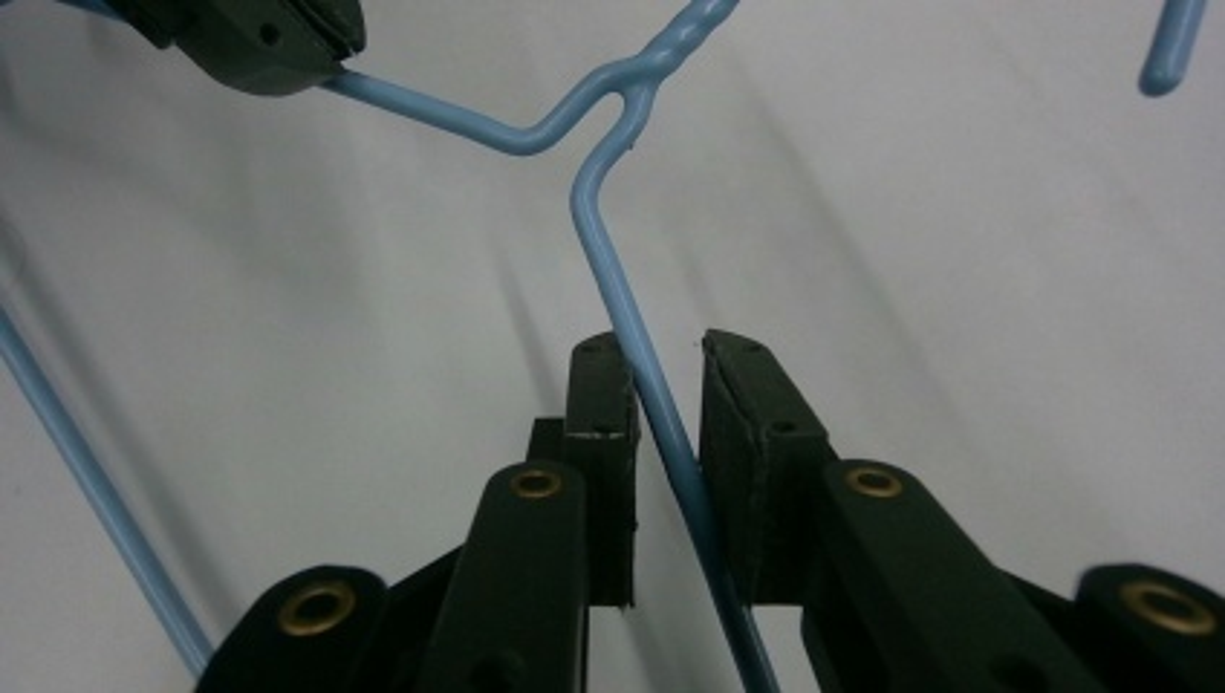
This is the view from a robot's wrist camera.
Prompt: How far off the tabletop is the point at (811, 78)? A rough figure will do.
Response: Its height is 0in.

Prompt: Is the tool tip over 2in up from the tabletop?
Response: no

